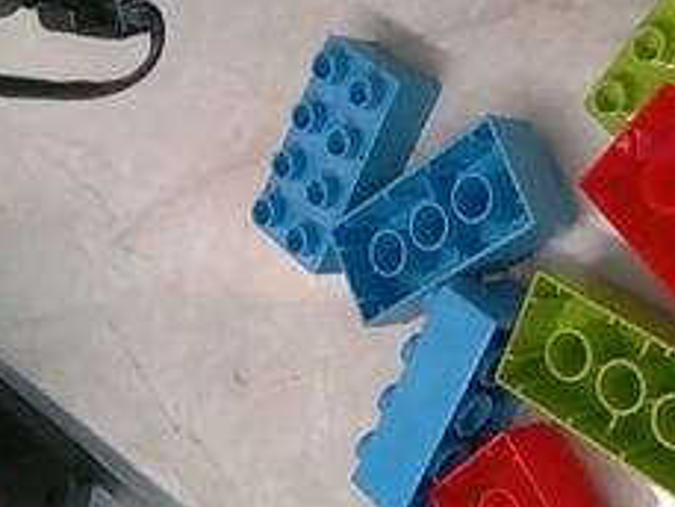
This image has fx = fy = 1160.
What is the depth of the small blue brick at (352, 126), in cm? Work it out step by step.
Actual span ≈ 6.6 cm
Edges: (292, 254), (388, 52)
Span in the image = √((388 - 292)² + (254 - 52)²) = 224 px
Distance = focal length · actual span / span in the image = 1160 · 6.6 / 224 = 34.2 cm
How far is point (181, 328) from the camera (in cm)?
40.4
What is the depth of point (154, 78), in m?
0.41
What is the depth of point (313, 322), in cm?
36.5
